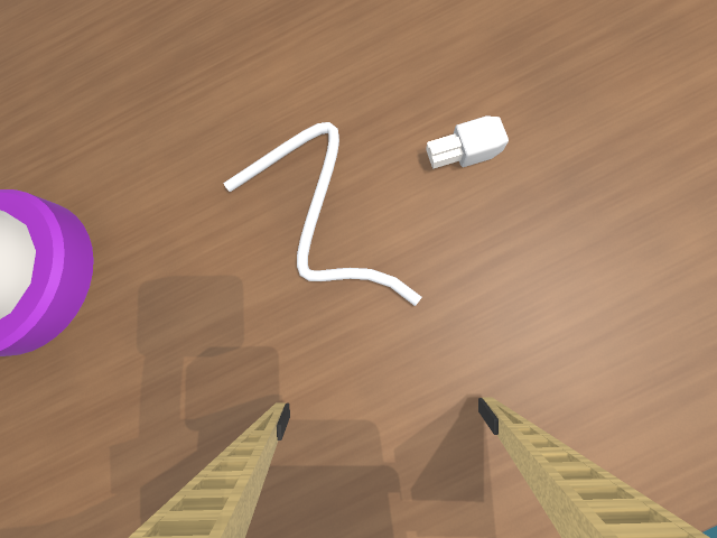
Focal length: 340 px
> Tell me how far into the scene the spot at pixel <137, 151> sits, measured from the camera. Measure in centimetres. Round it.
20 centimetres
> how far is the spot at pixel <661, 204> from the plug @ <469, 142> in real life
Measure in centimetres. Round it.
10 centimetres
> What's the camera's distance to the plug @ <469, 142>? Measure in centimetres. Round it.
16 centimetres
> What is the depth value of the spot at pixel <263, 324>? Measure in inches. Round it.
7 inches
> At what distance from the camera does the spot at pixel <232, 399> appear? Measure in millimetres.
167 millimetres
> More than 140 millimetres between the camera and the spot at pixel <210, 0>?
Yes
